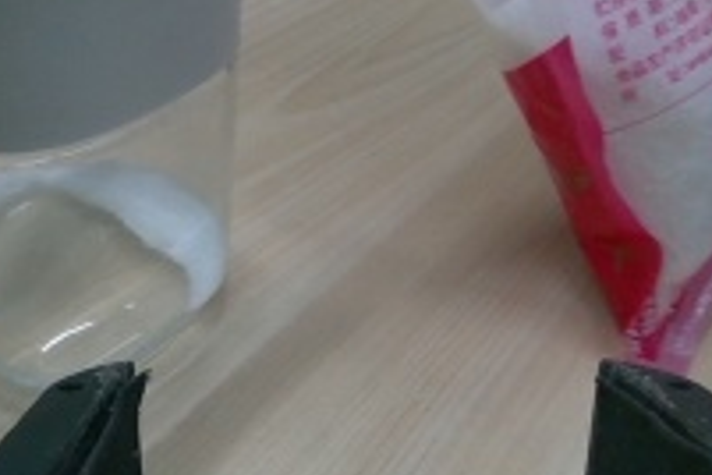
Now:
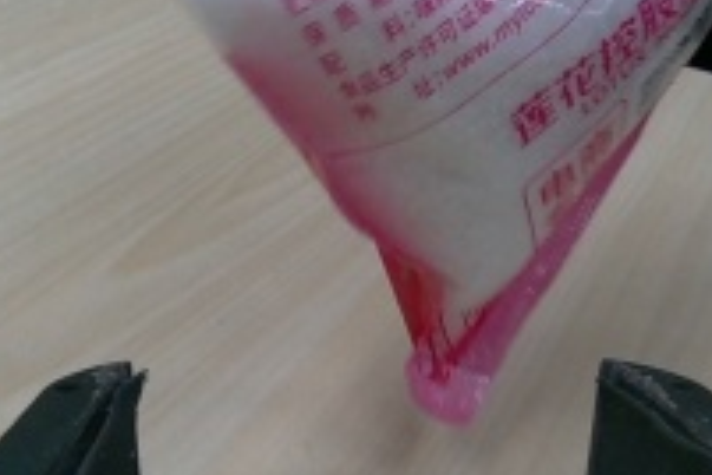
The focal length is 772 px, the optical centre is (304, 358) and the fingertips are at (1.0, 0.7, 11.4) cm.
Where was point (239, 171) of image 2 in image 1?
[386, 34]
